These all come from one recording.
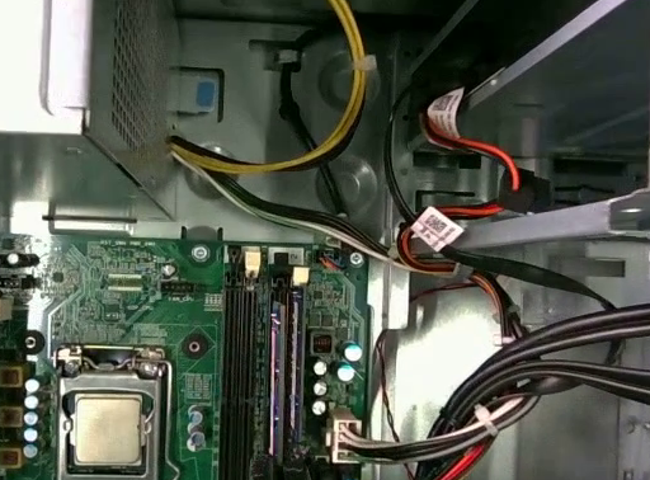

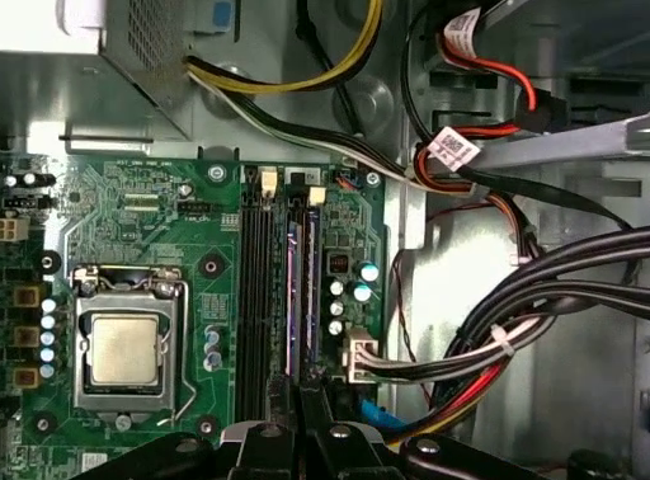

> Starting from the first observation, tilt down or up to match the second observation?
down
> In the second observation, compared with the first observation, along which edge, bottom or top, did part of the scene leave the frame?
top
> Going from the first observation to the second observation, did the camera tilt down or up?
down
